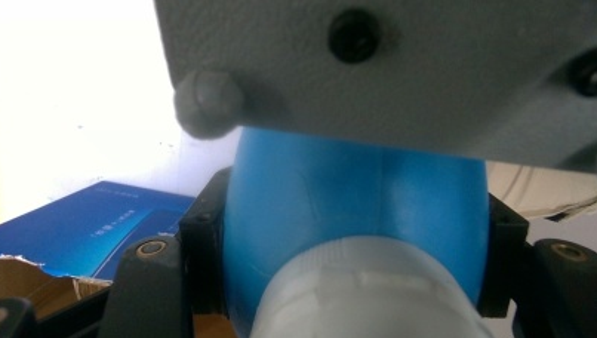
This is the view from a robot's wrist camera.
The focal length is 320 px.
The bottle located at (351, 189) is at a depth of 3 in.
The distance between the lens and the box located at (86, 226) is 11 in.
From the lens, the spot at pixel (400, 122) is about 2 in away.
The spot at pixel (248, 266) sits 3 in from the camera.
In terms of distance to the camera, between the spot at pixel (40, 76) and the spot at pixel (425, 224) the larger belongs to the spot at pixel (40, 76).
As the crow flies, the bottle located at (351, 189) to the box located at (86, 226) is 11 in.
